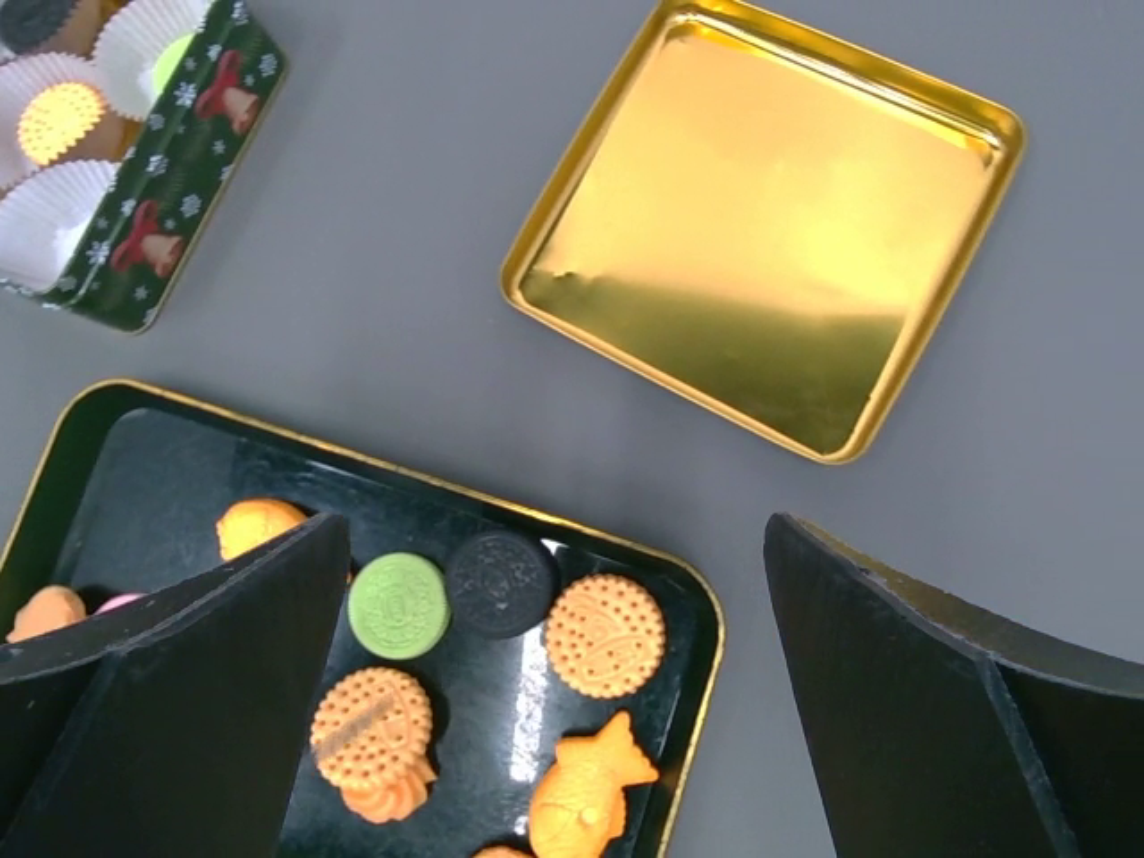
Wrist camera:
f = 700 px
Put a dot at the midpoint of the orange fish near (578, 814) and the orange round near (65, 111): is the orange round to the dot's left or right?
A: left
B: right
A: left
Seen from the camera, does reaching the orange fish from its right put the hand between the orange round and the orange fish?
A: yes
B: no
B: no
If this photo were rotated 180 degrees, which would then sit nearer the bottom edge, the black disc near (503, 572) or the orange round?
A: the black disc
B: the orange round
B: the orange round
